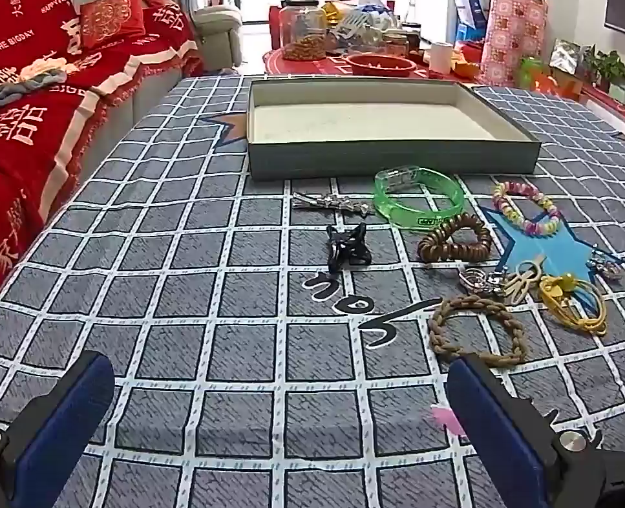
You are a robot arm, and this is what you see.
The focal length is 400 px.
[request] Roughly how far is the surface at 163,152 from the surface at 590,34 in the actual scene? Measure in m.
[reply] 2.946 meters
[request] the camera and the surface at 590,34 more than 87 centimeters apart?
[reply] yes
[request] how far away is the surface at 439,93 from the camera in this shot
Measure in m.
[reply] 0.505 meters
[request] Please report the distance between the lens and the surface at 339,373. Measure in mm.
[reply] 191 millimeters
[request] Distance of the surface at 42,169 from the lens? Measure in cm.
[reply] 81.3 centimeters
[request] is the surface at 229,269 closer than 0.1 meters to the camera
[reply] no
